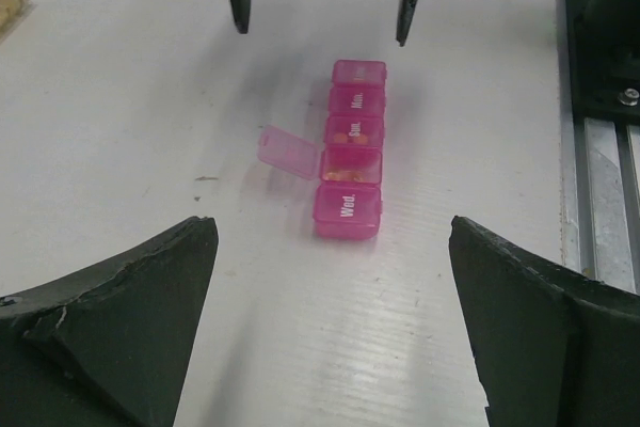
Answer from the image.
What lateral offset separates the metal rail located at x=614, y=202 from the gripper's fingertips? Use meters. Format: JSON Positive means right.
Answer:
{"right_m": 0.186}
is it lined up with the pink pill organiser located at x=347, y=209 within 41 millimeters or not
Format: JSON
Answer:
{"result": false}
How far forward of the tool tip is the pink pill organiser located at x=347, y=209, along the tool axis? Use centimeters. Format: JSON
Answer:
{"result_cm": 6.0}
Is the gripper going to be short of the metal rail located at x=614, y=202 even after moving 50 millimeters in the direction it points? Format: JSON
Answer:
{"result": true}
